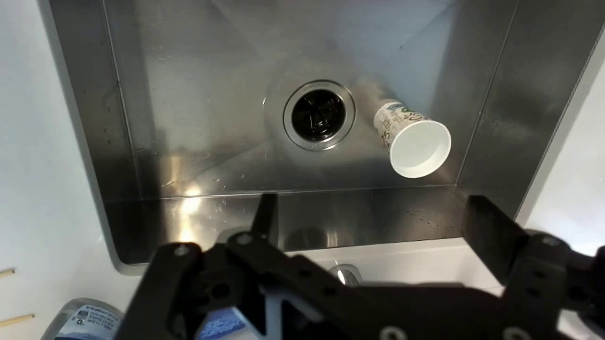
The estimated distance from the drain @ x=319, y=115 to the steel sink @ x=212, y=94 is 170 mm.
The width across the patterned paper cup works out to 82 mm.
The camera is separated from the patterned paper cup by 466 mm.
